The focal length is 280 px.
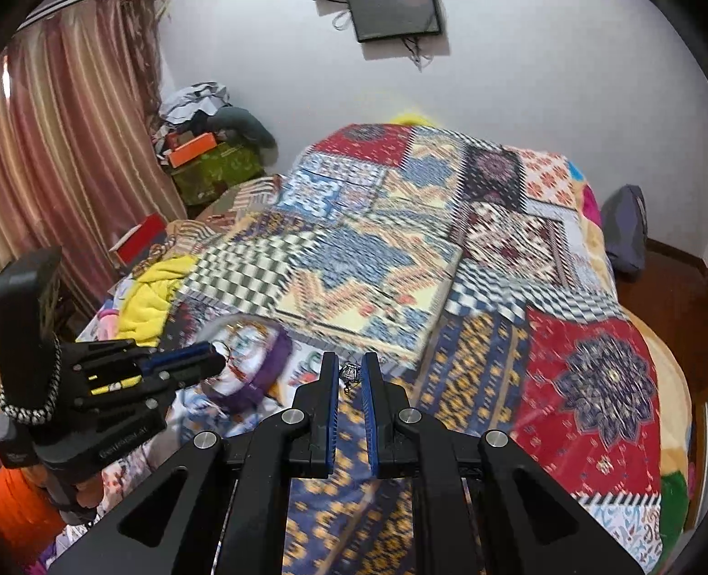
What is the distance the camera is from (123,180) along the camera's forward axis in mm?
1257

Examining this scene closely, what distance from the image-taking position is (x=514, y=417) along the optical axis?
18.2 cm

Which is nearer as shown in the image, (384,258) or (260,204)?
(384,258)

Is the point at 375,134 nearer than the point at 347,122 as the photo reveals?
Yes

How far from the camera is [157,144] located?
1377 millimetres

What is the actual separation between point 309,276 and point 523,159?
0.592m

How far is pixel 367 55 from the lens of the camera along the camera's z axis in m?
1.018

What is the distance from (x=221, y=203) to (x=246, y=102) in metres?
0.858

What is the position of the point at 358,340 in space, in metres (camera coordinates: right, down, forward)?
(0.004, 0.047, 0.249)

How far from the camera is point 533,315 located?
0.801 ft

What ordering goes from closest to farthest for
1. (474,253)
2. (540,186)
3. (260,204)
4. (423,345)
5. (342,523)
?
1. (342,523)
2. (423,345)
3. (474,253)
4. (540,186)
5. (260,204)

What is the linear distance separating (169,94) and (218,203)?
1.396m

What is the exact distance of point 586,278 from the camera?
1.093ft

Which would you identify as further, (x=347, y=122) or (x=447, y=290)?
(x=347, y=122)

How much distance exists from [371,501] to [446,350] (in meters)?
0.137

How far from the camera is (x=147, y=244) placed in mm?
1011

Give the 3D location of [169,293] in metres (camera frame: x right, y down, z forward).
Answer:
(-0.380, 0.010, 0.490)

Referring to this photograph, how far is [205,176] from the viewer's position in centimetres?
135.8

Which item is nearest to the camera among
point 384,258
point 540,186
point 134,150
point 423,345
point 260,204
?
point 423,345

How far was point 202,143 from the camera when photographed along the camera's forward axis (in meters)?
1.238

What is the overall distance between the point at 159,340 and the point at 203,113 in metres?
1.486

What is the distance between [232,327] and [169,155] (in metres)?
1.498

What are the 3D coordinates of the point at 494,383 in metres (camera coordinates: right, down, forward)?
(0.116, 0.078, 0.201)
